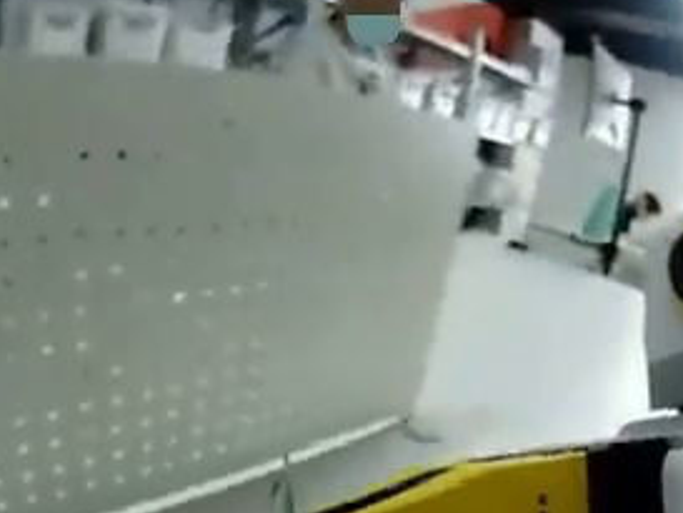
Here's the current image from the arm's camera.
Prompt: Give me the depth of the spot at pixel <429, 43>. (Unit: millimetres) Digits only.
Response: 3511

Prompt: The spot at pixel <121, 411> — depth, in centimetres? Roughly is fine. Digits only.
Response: 37

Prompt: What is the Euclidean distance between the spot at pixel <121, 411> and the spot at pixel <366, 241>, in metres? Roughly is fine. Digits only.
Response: 0.27

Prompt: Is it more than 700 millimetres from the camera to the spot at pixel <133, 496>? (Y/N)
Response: N

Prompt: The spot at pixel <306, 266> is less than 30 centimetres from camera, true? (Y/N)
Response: N

